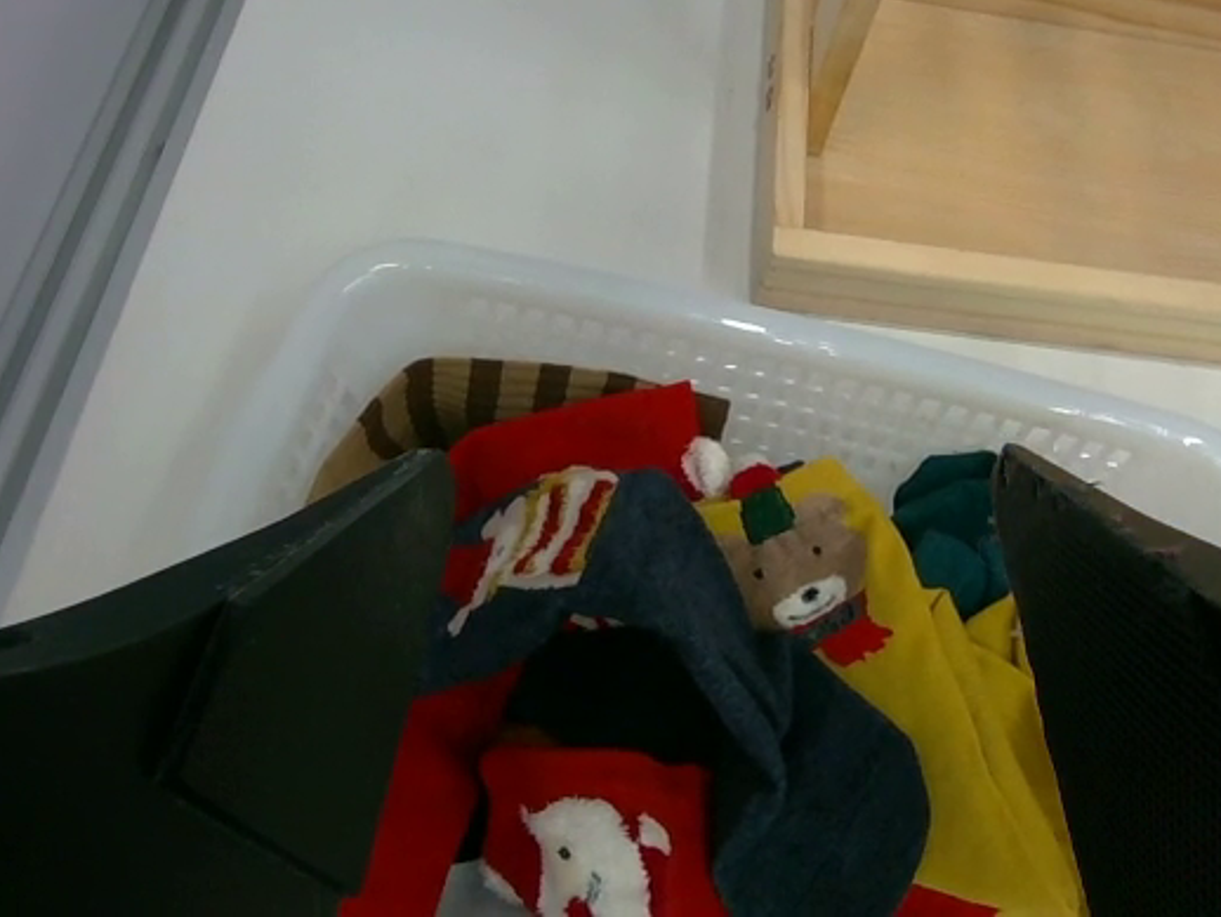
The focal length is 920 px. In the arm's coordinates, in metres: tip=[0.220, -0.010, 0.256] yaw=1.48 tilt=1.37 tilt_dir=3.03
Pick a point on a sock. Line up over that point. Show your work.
Sock: at (597, 828)
Going straight down, the gripper lands at: (662, 617)
Offset right in the picture ≈ -0.013 m
Offset up in the picture ≈ -0.050 m
Picture right, in the arm's axes = (cos(yaw), sin(yaw)) = (cos(1.48), sin(1.48)) = (0.091, 0.996)
Picture up, in the arm's axes = (-sin(yaw), cos(yaw)) = (-0.996, 0.091)
Move = offset right × picture right + offset up × picture up = -0.013 × (0.091, 0.996) + (-0.050) × (-0.996, 0.091) = (0.049, -0.017) m
New position = tip + move = (0.220, -0.010) + (0.049, -0.017) = (0.269, -0.027) m
Distance to move = √(0.049² + (-0.017)²) = 0.052 m
Lined up before moving (within 0.02 m)? 0.052 ≥ 0.02, so no
